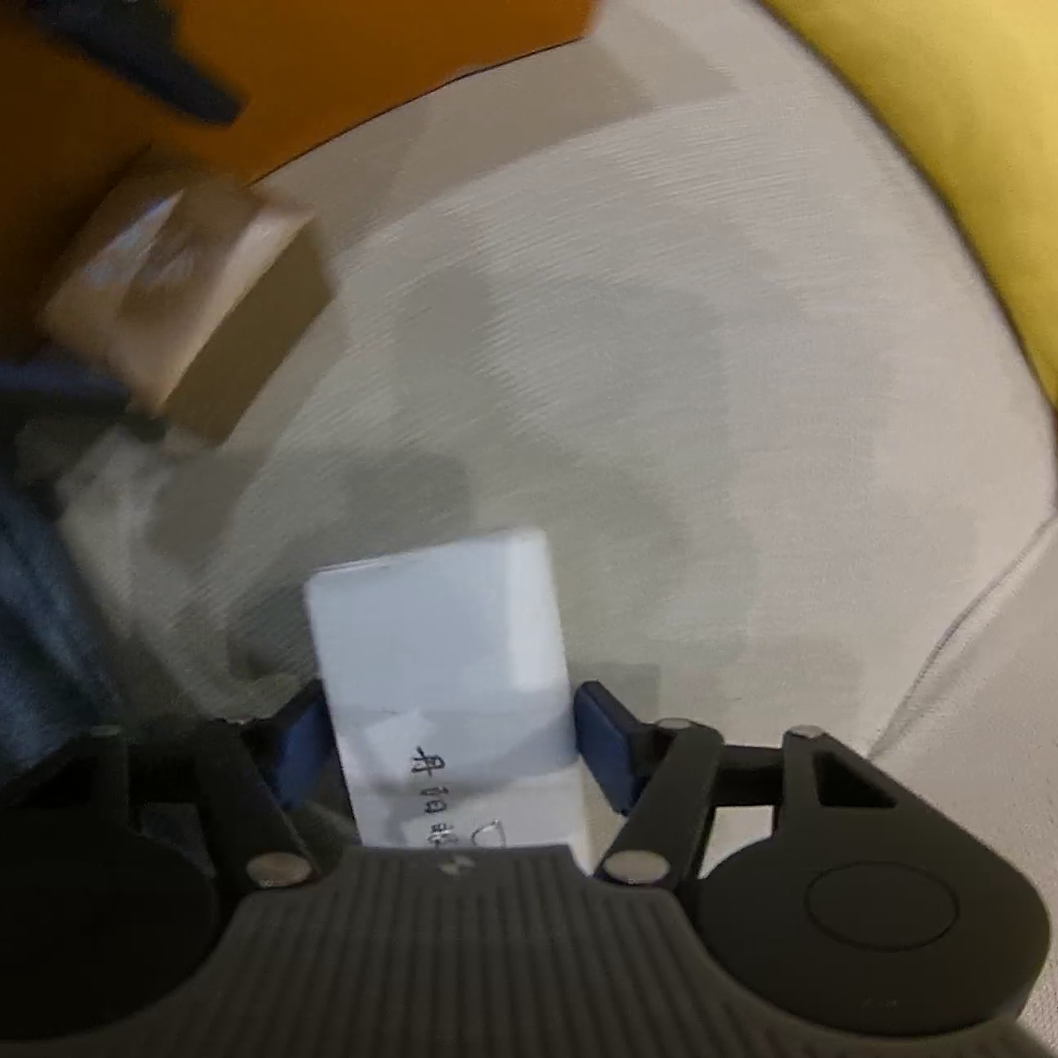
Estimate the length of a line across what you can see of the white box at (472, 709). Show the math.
Real size ≈ 4.9 cm
Edge pixels: (334, 732), (571, 693)
Apparent size = √((571 − 334)² + (732 − 693)²) = 240 px
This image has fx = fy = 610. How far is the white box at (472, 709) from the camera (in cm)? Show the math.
Depth = focal length × real size ÷ apparent size = 610 × 4.9 ÷ 240 = 12.5 cm
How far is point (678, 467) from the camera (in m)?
0.17
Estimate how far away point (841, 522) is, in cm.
17.0
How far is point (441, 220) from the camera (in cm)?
16.7
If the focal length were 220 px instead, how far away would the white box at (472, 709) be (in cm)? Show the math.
Depth = focal length × real size ÷ apparent size = 220 × 4.9 ÷ 240 = 4.5 cm
